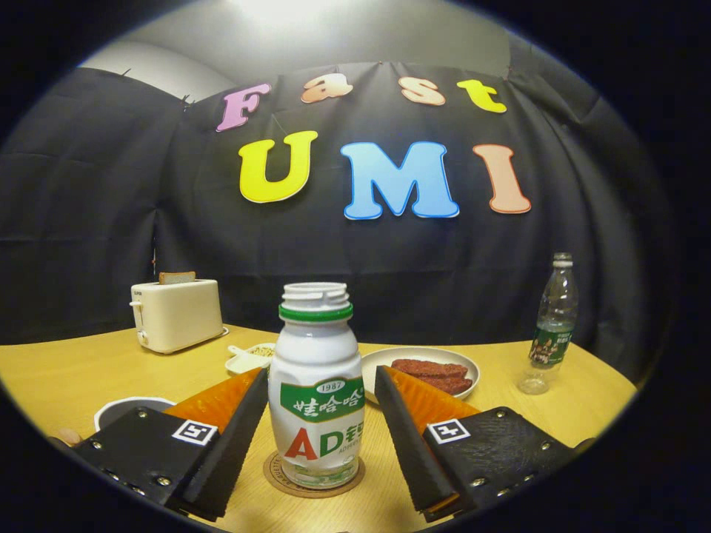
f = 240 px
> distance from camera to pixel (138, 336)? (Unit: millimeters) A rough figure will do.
363
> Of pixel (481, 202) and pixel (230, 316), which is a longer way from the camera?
pixel (230, 316)
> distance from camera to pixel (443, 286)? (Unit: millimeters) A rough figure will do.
650
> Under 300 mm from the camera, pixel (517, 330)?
no
